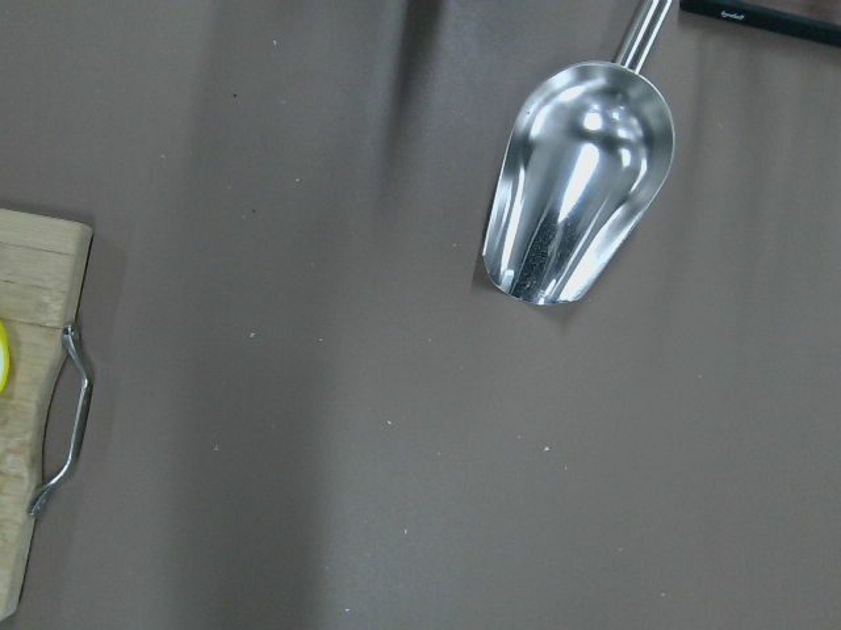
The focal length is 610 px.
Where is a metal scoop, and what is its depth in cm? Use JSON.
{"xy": [578, 197], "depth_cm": 37.9}
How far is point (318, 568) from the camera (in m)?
0.381
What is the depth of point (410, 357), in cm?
39.2
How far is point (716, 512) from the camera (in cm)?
39.9
